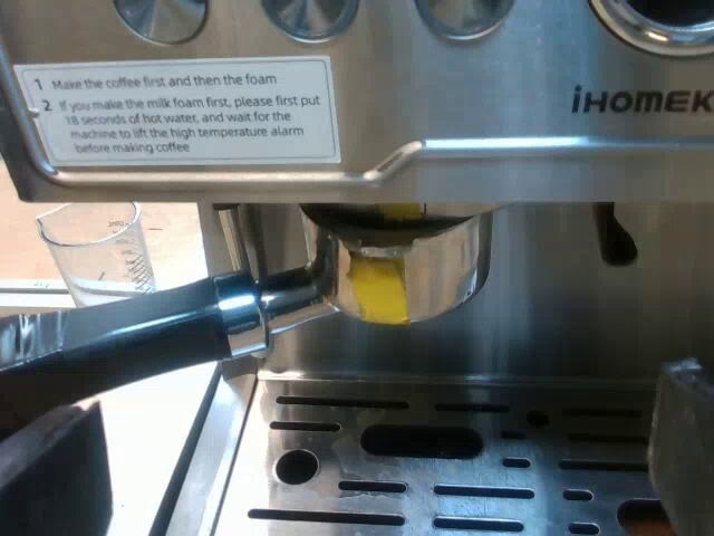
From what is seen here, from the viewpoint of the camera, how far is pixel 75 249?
361mm

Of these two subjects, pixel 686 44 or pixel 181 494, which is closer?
pixel 686 44

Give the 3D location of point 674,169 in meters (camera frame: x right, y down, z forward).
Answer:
(0.067, -0.024, 0.151)

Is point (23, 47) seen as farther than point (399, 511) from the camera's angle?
No

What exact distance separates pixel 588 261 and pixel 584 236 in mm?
14

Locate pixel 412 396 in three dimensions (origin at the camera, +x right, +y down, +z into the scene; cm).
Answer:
(2.2, 5.8, 33.8)

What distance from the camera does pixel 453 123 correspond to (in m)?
0.15

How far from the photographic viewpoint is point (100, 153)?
15.9 centimetres

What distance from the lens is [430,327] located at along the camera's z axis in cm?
33.2

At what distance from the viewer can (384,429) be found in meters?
0.33

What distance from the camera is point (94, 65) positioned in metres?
0.15

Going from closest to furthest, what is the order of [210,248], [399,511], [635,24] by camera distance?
[635,24] < [399,511] < [210,248]

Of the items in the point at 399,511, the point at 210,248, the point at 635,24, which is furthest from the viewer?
the point at 210,248

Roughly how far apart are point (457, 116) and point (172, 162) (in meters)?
0.07

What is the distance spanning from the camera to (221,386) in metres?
0.36

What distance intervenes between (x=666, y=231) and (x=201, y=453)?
0.23m

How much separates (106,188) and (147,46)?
0.04 meters

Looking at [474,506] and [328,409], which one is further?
[328,409]

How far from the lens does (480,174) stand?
15.5 cm

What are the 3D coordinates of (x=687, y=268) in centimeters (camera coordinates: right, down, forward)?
(14.0, -0.5, 29.9)

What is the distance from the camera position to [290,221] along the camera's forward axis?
301 millimetres

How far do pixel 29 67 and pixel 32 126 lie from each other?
0.046 feet

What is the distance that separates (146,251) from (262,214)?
0.426ft
